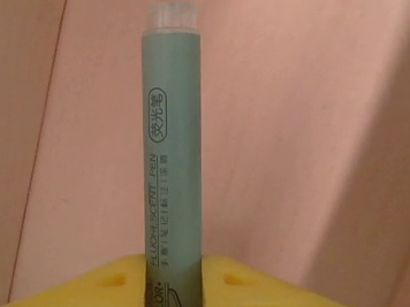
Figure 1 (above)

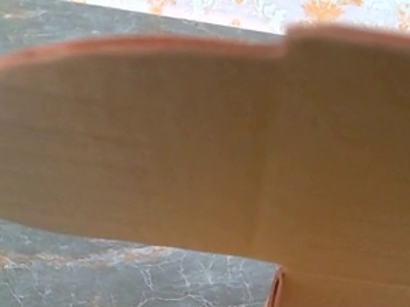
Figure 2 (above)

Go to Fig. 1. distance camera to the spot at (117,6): 11.4 centimetres
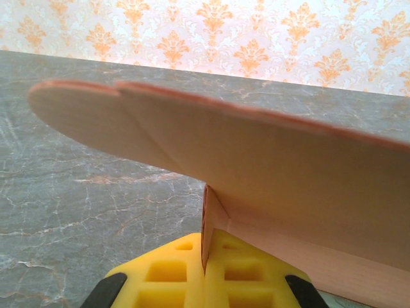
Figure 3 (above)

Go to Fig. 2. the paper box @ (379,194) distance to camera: 5.5 centimetres
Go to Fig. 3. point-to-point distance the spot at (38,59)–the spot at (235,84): 37.7 centimetres
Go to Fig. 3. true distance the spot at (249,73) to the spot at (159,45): 17.3 centimetres
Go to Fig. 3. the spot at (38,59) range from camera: 47.5 centimetres
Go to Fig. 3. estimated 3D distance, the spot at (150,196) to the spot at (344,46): 41.0 centimetres
